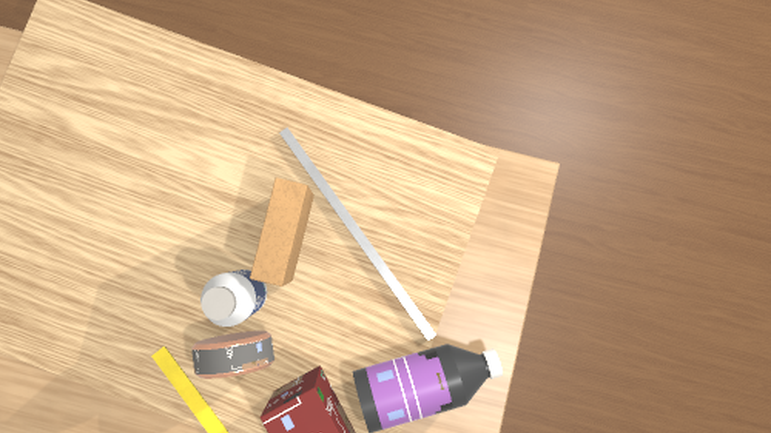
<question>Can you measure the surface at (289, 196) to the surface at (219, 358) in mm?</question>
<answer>182 mm.</answer>
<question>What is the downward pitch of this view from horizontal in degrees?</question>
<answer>86 degrees.</answer>
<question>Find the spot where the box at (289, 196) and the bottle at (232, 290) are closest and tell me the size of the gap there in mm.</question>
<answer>6 mm.</answer>
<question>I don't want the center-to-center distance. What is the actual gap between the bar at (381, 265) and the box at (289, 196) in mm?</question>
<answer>9 mm.</answer>
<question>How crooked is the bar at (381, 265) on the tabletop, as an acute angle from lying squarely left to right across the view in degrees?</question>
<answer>54 degrees.</answer>
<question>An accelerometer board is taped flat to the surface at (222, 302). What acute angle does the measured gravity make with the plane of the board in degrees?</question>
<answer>89 degrees.</answer>
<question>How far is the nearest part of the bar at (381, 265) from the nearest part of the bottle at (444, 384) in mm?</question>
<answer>12 mm.</answer>
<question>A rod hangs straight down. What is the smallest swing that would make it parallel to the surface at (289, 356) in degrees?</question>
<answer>90 degrees.</answer>
